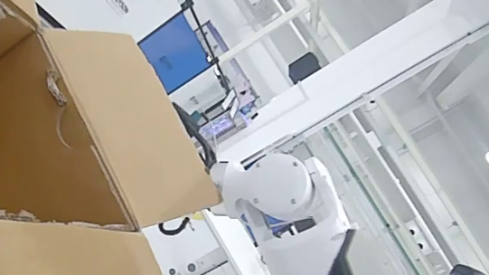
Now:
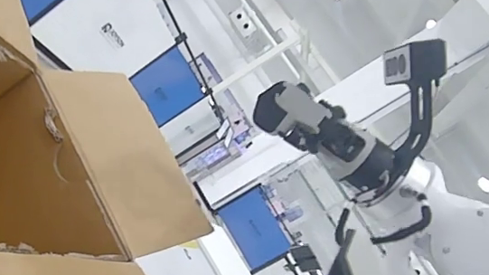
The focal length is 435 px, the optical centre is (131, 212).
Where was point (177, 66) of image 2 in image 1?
[183, 34]
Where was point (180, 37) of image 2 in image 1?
[186, 3]
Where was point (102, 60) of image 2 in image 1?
[106, 25]
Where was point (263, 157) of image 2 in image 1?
[269, 129]
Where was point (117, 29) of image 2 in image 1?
out of view
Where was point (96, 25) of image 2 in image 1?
out of view
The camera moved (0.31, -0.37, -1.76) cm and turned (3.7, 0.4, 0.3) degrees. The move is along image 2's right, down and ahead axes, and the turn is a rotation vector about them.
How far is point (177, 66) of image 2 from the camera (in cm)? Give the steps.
In image 1: (183, 34)
Lens distortion: small
Without the rotation = (183, 34) rotated by (-3.7, -0.4, -0.3) degrees = (178, 66)
Disparity in x = 178 - 177 = 1 px, too small to triangulate
Estimated depth ≈ 449.1 cm
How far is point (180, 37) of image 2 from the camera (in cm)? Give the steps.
In image 1: (186, 3)
Lens distortion: small
Without the rotation = (186, 3) rotated by (-3.7, -0.4, -0.3) degrees = (180, 36)
Disparity in y = 36 - 37 = -1 px, too small to triangulate
Estimated depth ≈ 409.4 cm
